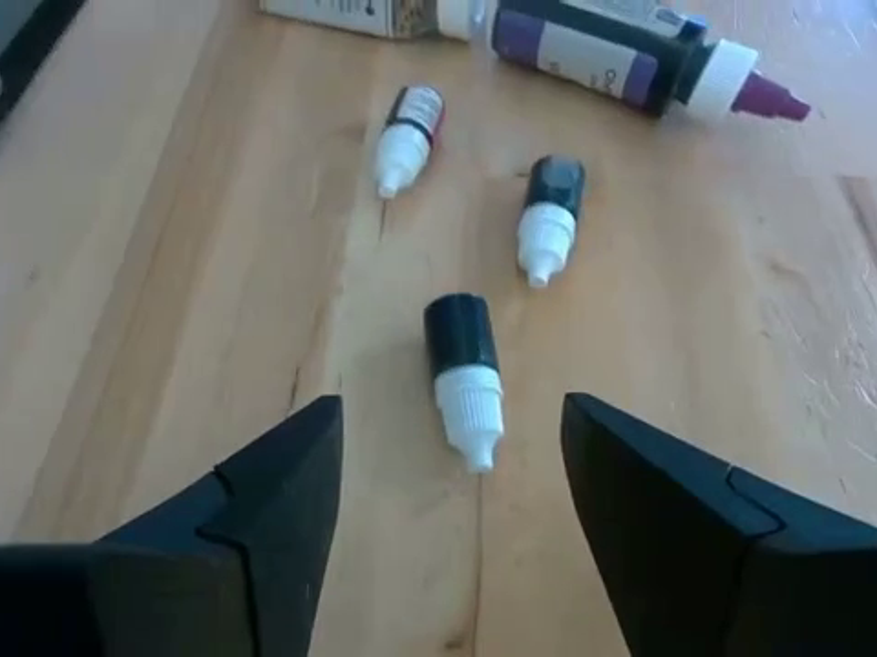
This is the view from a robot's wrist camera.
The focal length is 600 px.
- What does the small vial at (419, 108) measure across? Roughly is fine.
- Looks like 0.02 m.
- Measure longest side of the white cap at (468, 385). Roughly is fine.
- My estimate is 0.03 m.
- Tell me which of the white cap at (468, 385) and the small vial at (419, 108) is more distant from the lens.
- I'd go with the small vial.
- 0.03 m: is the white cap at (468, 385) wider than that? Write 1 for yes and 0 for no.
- 0
